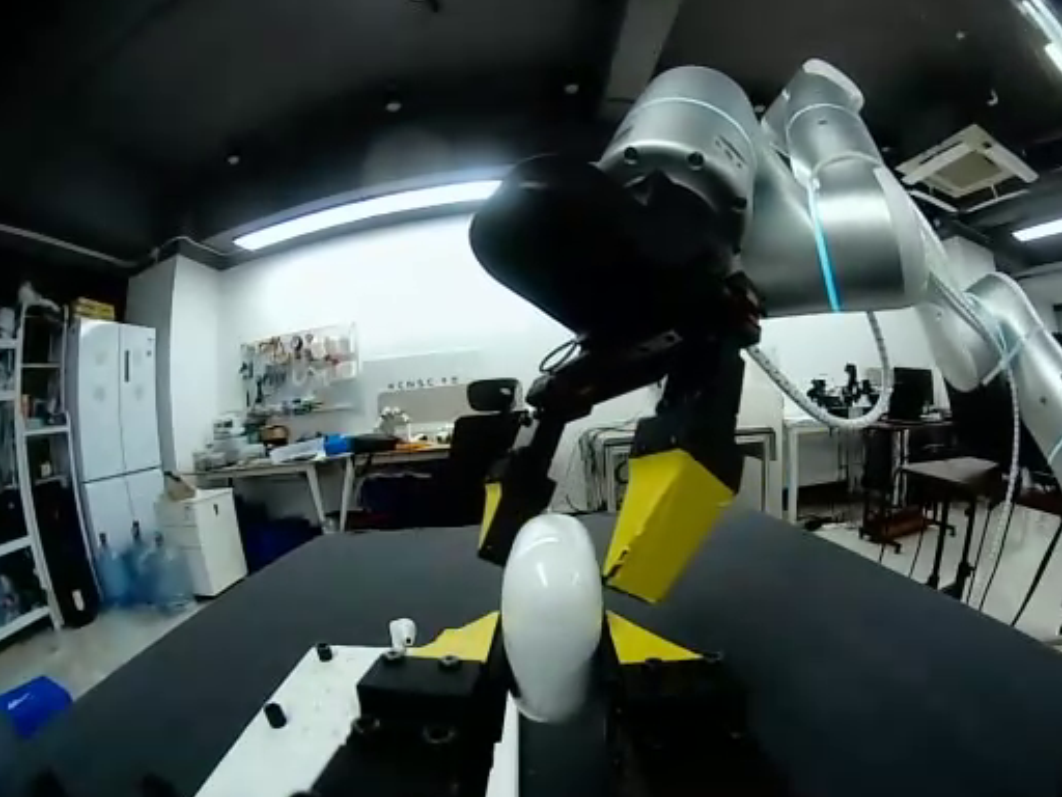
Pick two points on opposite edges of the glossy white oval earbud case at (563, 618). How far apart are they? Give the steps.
Actual size ≈ 2.7 cm
Edges: (502, 618), (602, 618)
Size in pixels = 602 - 502 = 100 px
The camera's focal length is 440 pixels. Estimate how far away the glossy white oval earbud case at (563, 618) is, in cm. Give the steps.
Depth = focal length × actual size / size in pixels = 440 × 2.7 / 100 = 11.9 cm
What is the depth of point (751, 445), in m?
2.388
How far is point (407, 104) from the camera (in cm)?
221.9
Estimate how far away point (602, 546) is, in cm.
51.4
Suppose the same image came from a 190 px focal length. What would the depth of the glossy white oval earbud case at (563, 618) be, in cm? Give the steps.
Depth = focal length × actual size / size in pixels = 190 × 2.7 / 100 = 5.1 cm
